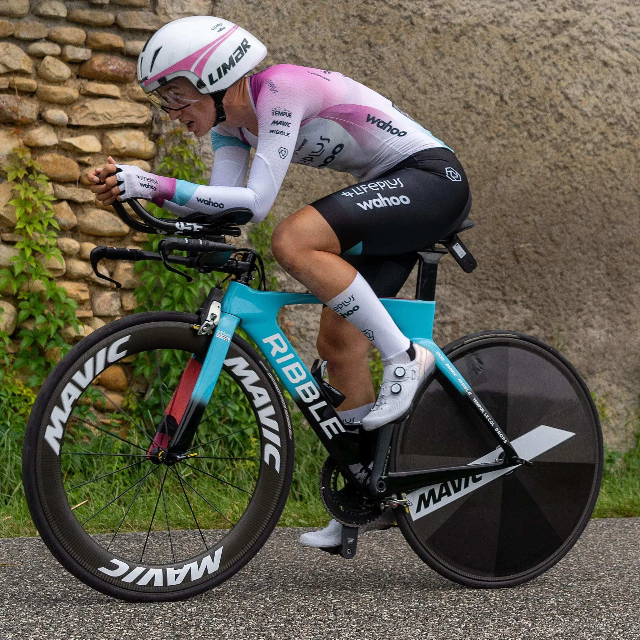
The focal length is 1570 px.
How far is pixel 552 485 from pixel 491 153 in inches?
167

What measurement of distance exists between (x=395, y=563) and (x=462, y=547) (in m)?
0.59

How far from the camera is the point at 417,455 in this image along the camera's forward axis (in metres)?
5.48

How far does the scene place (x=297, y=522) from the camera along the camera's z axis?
7.19m

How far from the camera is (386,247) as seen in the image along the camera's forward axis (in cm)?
518

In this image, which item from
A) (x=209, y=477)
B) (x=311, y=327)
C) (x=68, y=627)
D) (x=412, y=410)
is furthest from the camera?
(x=311, y=327)

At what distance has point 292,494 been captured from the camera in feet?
27.1

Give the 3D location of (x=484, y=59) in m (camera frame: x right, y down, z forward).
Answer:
(1.00, -1.58, 9.52)

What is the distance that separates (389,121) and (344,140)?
0.17 m

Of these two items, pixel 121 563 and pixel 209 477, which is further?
pixel 209 477

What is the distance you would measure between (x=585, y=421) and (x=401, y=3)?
4136mm

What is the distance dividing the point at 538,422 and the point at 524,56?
4392 millimetres

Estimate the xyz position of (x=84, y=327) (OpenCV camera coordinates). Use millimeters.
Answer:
(-1273, 43, 8484)

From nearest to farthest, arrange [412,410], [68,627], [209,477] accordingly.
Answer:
[68,627]
[412,410]
[209,477]

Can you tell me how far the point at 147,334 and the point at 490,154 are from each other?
17.3 feet

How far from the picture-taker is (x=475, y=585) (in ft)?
17.9

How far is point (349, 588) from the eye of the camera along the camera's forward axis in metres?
5.33

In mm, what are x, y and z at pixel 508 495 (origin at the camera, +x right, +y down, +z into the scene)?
(677, 632, 5633)

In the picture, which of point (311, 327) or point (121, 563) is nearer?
point (121, 563)

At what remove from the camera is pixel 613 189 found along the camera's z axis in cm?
998

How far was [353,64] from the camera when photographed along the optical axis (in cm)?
920

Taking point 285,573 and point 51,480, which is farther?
point 285,573

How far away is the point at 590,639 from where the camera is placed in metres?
4.46
